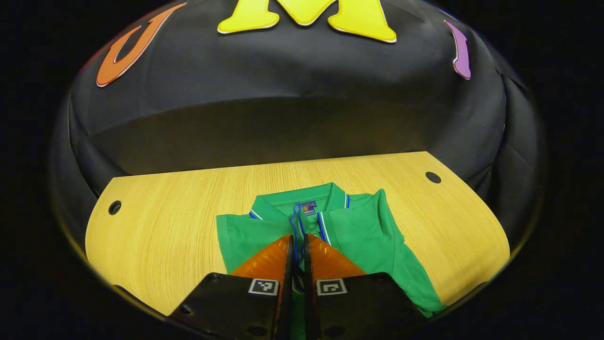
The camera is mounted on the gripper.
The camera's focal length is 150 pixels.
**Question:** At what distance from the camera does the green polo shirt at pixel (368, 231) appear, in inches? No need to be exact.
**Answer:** Approx. 7 in.

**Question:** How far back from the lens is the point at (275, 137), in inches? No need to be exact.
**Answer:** Approx. 11 in.

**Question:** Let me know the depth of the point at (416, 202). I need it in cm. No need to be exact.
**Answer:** Approx. 24 cm.

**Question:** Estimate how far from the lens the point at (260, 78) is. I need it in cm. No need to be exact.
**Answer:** Approx. 20 cm.

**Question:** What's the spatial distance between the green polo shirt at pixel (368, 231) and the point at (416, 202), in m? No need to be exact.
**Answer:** Approx. 0.16 m.

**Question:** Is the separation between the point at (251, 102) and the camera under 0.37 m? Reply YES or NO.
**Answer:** YES.

